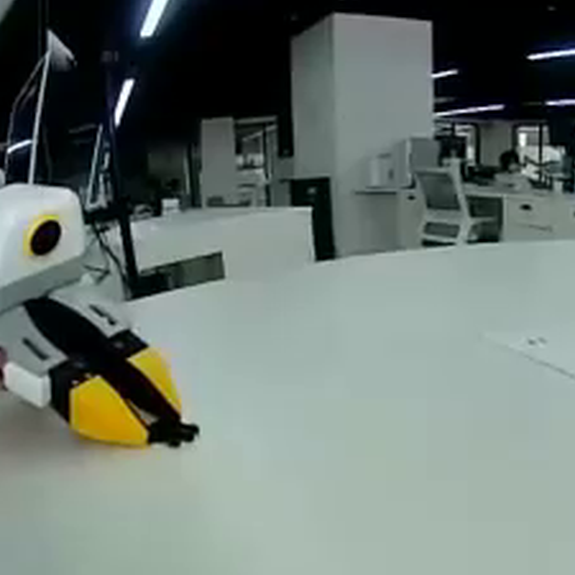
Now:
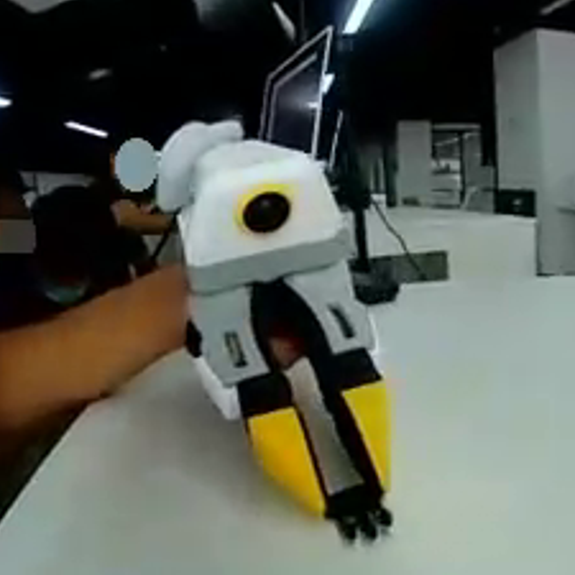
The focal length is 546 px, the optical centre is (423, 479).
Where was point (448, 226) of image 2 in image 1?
[234, 223]
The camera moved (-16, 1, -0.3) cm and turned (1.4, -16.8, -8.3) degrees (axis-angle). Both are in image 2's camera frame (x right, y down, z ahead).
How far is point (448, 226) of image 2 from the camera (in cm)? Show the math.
Same point in image 1: (234, 223)
Lens distortion: too large to triangulate
Estimated depth ≈ 194.2 cm
